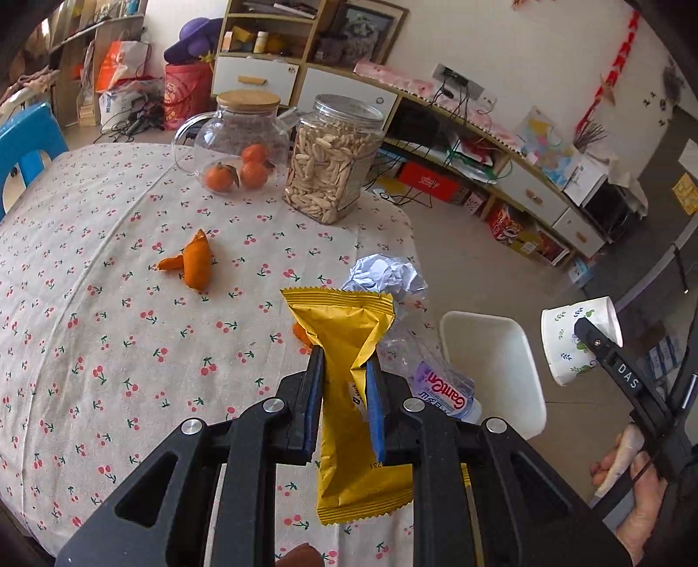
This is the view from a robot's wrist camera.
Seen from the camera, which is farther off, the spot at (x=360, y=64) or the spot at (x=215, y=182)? the spot at (x=360, y=64)
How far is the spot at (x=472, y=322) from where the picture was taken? 41.4 centimetres
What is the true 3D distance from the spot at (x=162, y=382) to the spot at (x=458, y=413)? 25.2 centimetres
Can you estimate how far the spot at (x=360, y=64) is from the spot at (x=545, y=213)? 113.6 centimetres
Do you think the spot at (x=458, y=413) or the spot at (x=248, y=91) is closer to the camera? the spot at (x=458, y=413)
